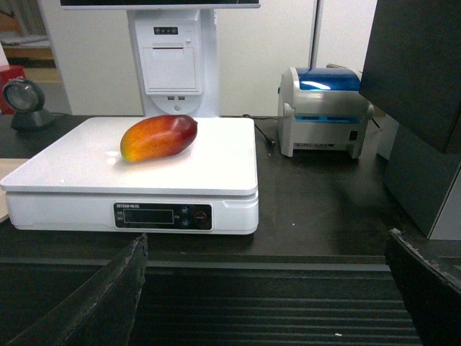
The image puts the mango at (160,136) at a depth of 41.8 centimeters.
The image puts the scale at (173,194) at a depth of 37.5 centimeters.
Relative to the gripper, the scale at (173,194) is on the left.
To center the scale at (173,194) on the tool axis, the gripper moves 9.2 centimeters to the left and 13.5 centimeters down.
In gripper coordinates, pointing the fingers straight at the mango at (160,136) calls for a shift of 12.1 centimeters to the left and 8.7 centimeters down.
